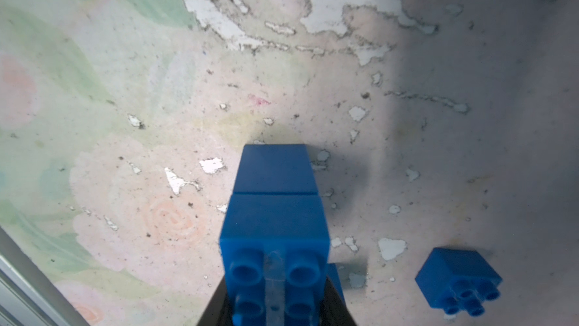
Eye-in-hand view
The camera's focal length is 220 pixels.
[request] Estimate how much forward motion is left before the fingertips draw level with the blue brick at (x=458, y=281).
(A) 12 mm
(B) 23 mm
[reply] (B)
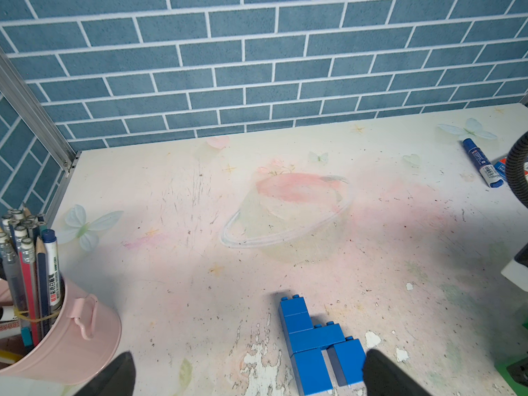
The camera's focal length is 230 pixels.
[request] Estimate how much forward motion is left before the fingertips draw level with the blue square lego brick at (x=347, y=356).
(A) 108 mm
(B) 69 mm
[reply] (A)
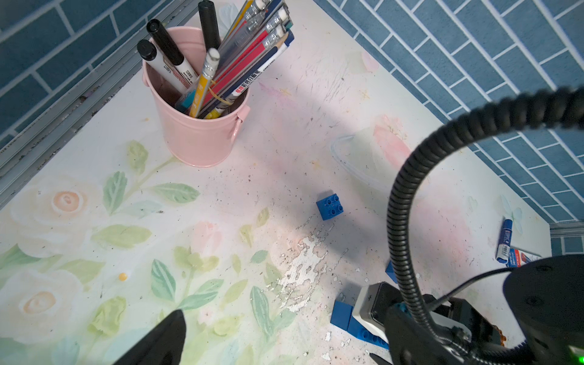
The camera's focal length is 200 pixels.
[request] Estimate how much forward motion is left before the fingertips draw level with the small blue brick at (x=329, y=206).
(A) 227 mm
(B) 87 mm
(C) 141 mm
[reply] (A)
